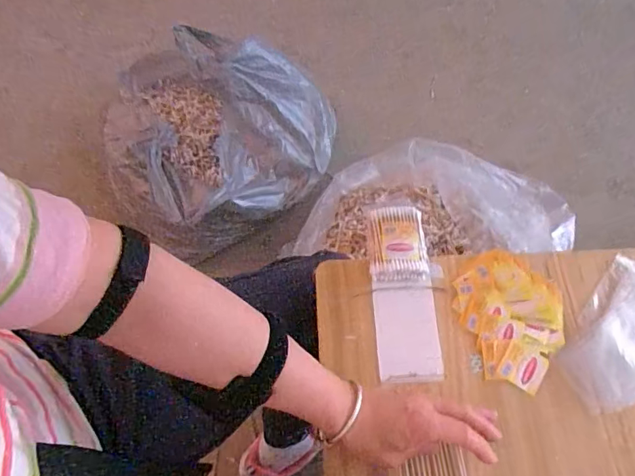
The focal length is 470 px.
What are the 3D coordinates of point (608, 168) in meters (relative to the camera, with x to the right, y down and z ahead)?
(0.763, -0.183, 1.224)

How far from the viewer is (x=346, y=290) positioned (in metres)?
0.486

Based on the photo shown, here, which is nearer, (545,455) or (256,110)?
(545,455)

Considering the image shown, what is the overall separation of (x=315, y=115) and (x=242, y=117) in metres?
0.155

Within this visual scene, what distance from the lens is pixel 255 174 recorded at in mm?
1046

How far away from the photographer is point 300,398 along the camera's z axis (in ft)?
1.218

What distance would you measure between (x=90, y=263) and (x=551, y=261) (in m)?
0.427

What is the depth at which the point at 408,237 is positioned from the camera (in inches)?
19.23

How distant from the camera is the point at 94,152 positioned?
817 millimetres

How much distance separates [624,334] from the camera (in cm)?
45.9

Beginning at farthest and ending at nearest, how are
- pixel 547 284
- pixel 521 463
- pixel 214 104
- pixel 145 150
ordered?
1. pixel 214 104
2. pixel 145 150
3. pixel 547 284
4. pixel 521 463

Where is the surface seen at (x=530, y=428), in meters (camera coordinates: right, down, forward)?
(0.197, 0.176, 0.433)

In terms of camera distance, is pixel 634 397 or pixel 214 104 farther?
pixel 214 104

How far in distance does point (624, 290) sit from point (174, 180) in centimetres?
71.7

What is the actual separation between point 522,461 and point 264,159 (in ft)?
2.576

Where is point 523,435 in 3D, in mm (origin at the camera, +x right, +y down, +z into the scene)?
(189, 182, 430)

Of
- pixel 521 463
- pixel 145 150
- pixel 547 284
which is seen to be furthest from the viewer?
pixel 145 150

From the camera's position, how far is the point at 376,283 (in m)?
0.490

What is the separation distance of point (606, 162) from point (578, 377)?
1002mm

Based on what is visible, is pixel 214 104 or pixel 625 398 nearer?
pixel 625 398

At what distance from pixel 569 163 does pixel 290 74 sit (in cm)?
82.2

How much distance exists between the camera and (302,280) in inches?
19.45

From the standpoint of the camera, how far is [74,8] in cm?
51.5
